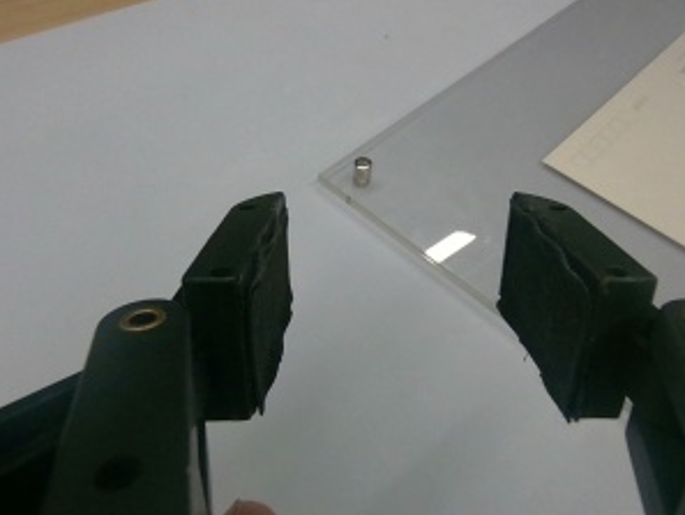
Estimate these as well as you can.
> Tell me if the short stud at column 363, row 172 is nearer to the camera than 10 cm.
No.
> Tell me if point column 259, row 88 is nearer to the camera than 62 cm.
Yes.
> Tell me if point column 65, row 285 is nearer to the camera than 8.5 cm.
No.
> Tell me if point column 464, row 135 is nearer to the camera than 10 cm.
No.
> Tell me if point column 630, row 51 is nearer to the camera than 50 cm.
Yes.
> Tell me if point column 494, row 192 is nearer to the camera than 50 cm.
Yes.
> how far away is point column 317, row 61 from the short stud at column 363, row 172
10.3 cm.
